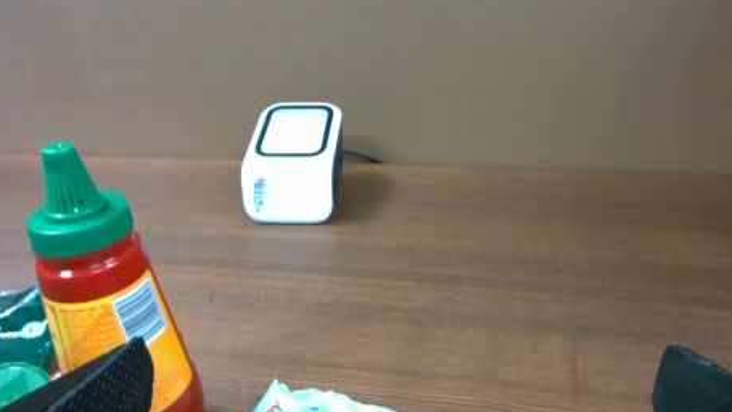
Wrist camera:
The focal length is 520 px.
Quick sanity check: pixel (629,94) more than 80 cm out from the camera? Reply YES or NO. NO
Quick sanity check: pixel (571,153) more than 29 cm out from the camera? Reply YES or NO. YES
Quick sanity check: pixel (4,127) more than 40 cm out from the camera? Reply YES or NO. YES
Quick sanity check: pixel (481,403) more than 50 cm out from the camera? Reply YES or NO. NO
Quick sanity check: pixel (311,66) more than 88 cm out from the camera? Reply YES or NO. NO
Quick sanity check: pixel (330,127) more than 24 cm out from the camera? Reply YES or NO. YES
